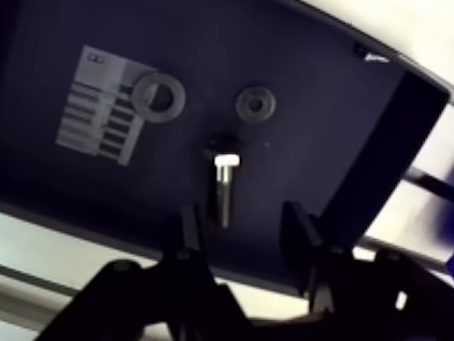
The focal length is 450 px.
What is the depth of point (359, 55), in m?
0.179
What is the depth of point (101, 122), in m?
0.200
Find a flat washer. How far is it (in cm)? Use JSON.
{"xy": [159, 94], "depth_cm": 19.2}
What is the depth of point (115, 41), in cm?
18.1
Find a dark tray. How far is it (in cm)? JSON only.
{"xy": [11, 80], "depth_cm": 19.0}
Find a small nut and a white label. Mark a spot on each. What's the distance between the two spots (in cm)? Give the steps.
Small nut: at (258, 104), depth: about 19.5 cm
White label: at (100, 117), depth: about 19.9 cm
Offset across the image: about 7.1 cm
Depth offset = 19.9 - 19.5 = 0.4 cm
Distance = sqrt(offset across the image^2 + depth offset^2) = sqrt(7.1^2 + 0.4^2) = 7.1 cm
